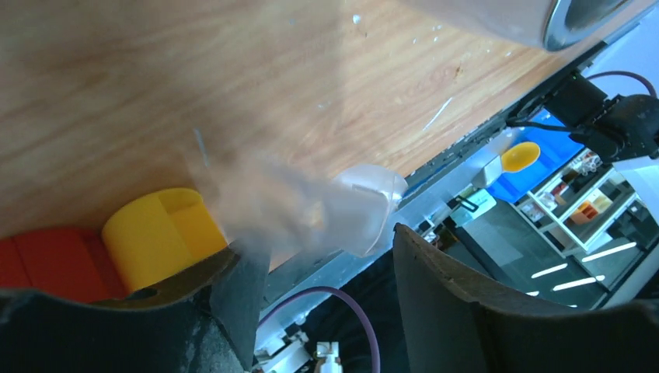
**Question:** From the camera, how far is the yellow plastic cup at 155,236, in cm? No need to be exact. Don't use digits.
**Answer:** Eleven centimetres.

